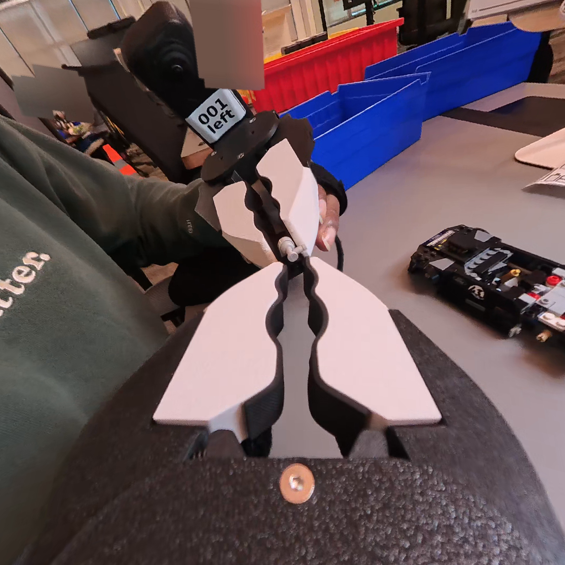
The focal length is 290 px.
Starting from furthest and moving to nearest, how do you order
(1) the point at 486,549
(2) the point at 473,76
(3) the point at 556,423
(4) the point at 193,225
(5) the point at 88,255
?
1. (2) the point at 473,76
2. (4) the point at 193,225
3. (5) the point at 88,255
4. (3) the point at 556,423
5. (1) the point at 486,549

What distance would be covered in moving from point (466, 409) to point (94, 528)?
74 millimetres

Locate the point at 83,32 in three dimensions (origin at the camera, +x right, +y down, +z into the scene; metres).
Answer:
(-3.320, -4.215, 5.040)

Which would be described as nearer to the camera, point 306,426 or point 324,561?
point 324,561

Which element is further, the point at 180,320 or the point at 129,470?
the point at 180,320

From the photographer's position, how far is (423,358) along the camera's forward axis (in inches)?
2.99

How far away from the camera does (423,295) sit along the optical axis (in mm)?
262

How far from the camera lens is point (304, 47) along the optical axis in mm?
935

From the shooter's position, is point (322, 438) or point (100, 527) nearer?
point (100, 527)

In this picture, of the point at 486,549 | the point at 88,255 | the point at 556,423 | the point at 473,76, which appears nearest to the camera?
the point at 486,549

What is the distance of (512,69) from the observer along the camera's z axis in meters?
0.562

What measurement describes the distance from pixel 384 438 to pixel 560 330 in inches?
8.10

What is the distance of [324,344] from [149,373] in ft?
0.154

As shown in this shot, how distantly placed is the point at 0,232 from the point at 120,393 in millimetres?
216

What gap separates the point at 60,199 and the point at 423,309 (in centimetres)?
36.9

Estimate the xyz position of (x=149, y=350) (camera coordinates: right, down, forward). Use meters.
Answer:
(-0.115, 0.060, 0.260)

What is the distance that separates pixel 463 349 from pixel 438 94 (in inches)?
22.69

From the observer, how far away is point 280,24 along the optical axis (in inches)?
47.72

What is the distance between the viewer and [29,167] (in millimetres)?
277

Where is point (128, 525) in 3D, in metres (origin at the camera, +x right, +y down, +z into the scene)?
(-0.024, 0.038, 0.046)

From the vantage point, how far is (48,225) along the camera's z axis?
259 millimetres

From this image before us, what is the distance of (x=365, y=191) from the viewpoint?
44.7cm

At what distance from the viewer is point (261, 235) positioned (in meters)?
0.155
